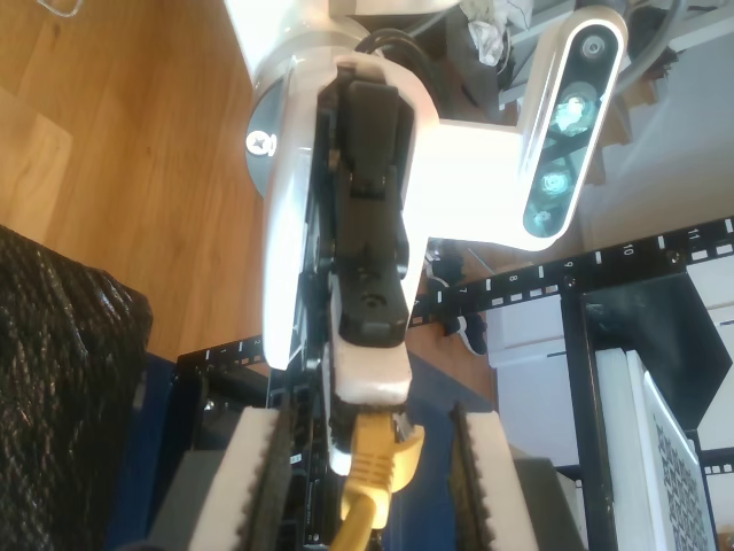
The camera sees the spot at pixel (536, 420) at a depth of 3.80 m.
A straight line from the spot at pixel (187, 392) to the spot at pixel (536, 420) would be 3.32 m long.
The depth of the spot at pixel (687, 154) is 3.66 m.
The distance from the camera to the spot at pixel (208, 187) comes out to 2.20 m.
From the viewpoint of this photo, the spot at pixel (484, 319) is 4.17 m away.
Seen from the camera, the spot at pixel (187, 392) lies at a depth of 0.72 m.
